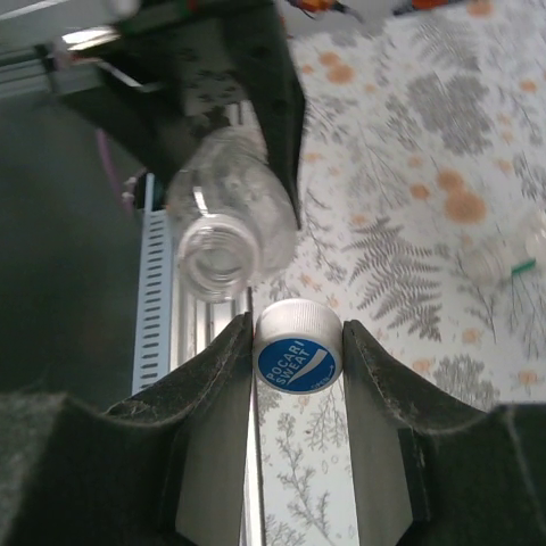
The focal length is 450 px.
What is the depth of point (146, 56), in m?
0.182
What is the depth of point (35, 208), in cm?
61.2
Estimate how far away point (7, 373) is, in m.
0.499
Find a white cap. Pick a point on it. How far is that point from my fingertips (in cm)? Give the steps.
Where the fingertips would meet: pixel (299, 328), depth ≈ 14.9 cm
White cap: pixel (298, 334), depth ≈ 13.1 cm
Ahead = object depth - fingertip depth = 13.1 - 14.9 = -1.8 cm
Right of the fingertips ≈ 0.0 cm
Down from the fingertips ≈ 0.0 cm
Distance = sqrt(ahead^2 + right^2 + down^2) = sqrt((-1.8)^2 + 0.0^2 + 0.0^2) = 1.8 cm
